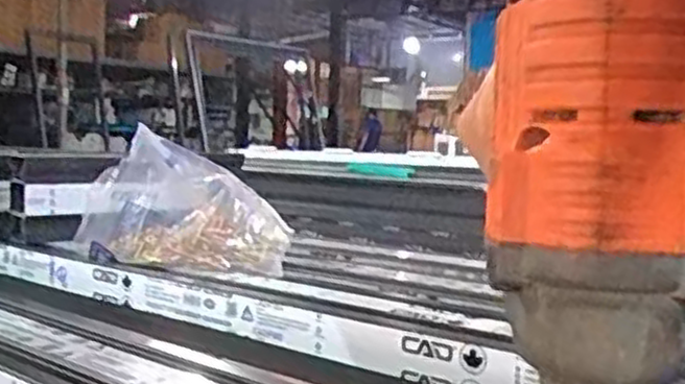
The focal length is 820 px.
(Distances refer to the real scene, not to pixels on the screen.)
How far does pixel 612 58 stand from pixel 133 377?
297 mm

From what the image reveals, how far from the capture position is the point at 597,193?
19.5 centimetres

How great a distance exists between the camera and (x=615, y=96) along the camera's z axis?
19.6cm

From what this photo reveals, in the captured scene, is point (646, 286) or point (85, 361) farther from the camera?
point (85, 361)

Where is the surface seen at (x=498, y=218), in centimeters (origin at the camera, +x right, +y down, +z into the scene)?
(3.9, 0.7, 21.0)

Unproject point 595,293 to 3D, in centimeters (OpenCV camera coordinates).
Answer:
(6.0, 2.4, 19.7)

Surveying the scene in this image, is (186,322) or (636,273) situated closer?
(636,273)

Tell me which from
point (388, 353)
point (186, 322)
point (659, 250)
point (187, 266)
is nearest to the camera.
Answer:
point (659, 250)

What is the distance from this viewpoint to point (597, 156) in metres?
0.196

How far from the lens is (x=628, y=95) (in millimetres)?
195

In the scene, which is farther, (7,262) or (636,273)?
(7,262)

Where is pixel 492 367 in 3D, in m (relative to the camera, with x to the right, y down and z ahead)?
(0.086, 0.101, 0.474)

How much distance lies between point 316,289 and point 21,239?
39.3 cm

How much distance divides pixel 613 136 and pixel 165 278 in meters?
0.532

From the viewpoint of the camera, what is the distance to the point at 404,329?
51.7 centimetres

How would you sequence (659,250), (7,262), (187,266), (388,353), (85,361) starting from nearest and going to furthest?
(659,250)
(85,361)
(388,353)
(187,266)
(7,262)

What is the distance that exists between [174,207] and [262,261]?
97mm

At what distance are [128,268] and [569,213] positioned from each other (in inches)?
22.58

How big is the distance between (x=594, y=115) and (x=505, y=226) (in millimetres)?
35

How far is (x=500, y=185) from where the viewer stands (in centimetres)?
21.0

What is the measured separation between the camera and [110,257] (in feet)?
2.475

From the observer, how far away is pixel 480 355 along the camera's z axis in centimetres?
47.8

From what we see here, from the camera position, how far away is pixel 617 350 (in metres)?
0.200
